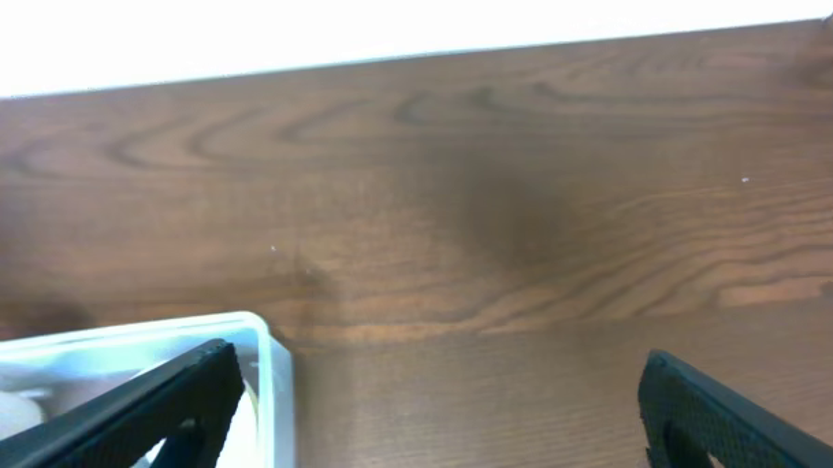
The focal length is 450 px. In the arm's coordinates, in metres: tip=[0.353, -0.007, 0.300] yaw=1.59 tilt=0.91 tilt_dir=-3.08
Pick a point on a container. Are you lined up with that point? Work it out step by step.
Container: at (64, 366)
Going straight down, the gripper lands at: (453, 434)
Gap right in the picture ≈ -0.320 m
Gap up in the picture ≈ 0.046 m
Picture right, in the arm's axes = (cos(yaw), sin(yaw)) = (cos(1.59), sin(1.59)) = (-0.019, 1.000)
Picture up, in the arm's axes = (-sin(yaw), cos(yaw)) = (-1.000, -0.019)
Move = gap right × picture right + gap up × picture up = -0.320 × (-0.019, 1.000) + 0.046 × (-1.000, -0.019) = (-0.040, -0.321) m
Goal = tip + move = (0.353, -0.007) + (-0.040, -0.321) = (0.313, -0.328) m
Distance to move = √((-0.040)² + (-0.321)²) = 0.323 m
Lined up (within 0.02 m)? 0.323 ≥ 0.02, so no
